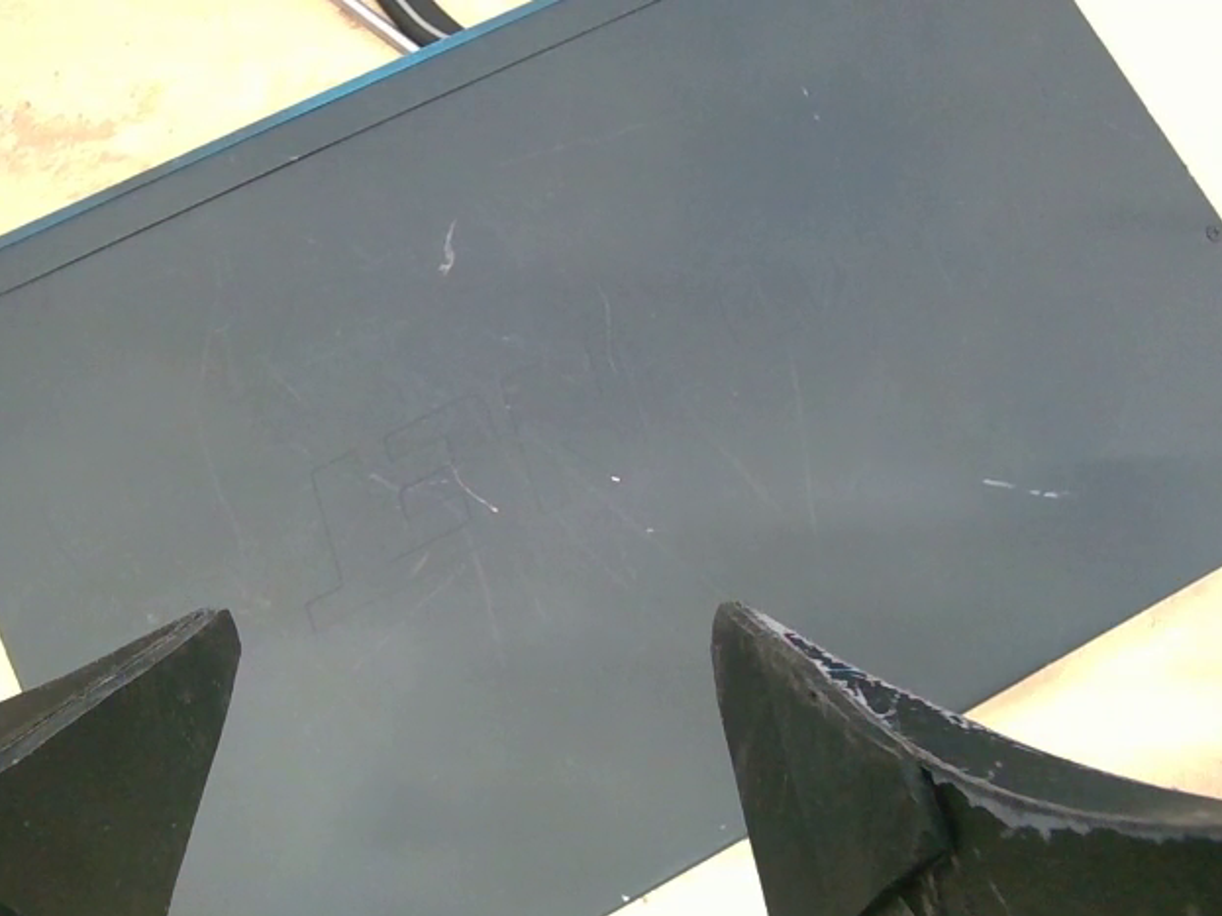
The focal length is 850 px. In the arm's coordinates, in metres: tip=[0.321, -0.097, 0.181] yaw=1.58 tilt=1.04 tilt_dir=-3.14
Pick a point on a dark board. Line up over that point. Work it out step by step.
Dark board: at (722, 299)
Where the gripper would land: (484, 636)
Error right in the picture ≈ 0.081 m
Error up in the picture ≈ 0.115 m
Picture right, in the arm's axes = (cos(yaw), sin(yaw)) = (cos(1.58), sin(1.58)) = (-0.009, 1.000)
Picture up, in the arm's axes = (-sin(yaw), cos(yaw)) = (-1.000, -0.009)
Move = error right × picture right + error up × picture up = 0.081 × (-0.009, 1.000) + 0.115 × (-1.000, -0.009) = (-0.116, 0.080) m
New position = tip + move = (0.321, -0.097) + (-0.116, 0.080) = (0.205, -0.017) m
Length of the move = √((-0.116)² + 0.080²) = 0.141 m
Already lined up (within 0.02 m)? 0.141 ≥ 0.02, so no
